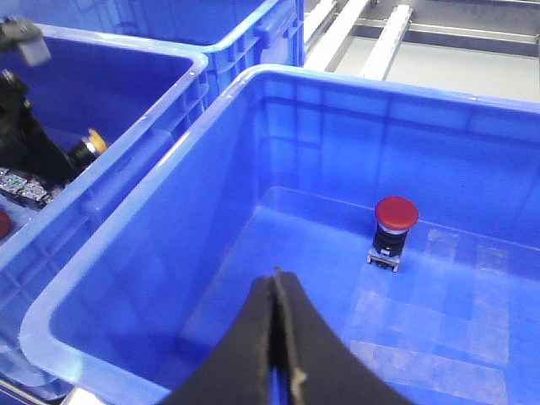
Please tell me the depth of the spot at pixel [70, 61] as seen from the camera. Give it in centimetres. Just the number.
51.5
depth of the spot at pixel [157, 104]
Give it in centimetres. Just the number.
37.8
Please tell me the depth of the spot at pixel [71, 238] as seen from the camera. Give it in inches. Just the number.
12.4
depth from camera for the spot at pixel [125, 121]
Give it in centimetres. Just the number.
55.5
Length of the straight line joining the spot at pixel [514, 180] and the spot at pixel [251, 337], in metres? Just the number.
0.388
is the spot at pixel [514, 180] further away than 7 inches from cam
yes
